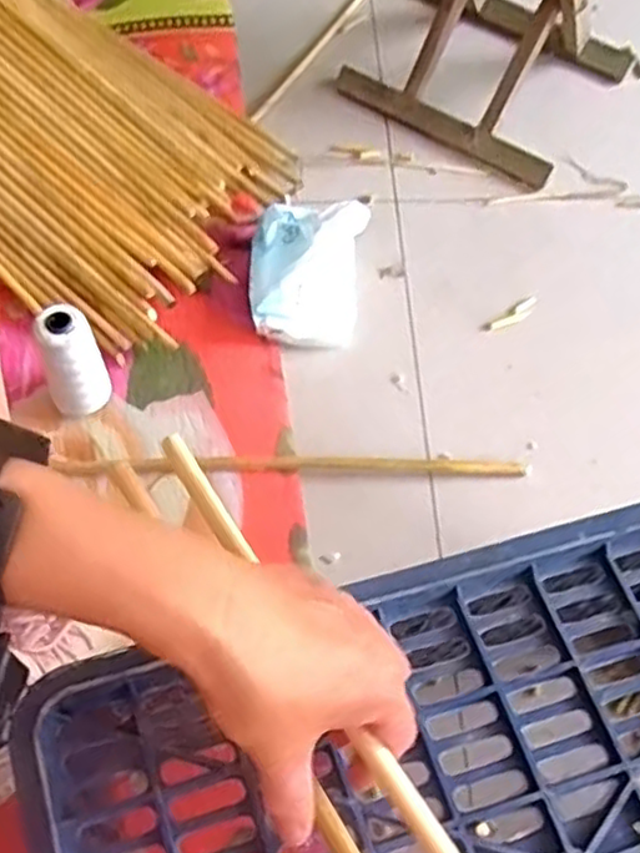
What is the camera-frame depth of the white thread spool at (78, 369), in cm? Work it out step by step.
Edges: (51, 305), (88, 417)
Physical size across the line of sight ≈ 10.7 cm
Apparent size = √((88 − 51)² + (417 − 305)²) = 118 px
Focal length ≈ 820 px
Distance from the camera = focal length × physical size / apparent size = 820 × 10.7 / 118 = 74.4 cm
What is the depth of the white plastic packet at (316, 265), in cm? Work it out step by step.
Edges: (309, 207), (309, 349)
Physical size across the line of sight ≈ 14.4 cm
Apparent size = 349 − 207 = 142 px
Distance from the camera = focal length × physical size / apparent size = 820 × 14.4 / 142 = 83.2 cm
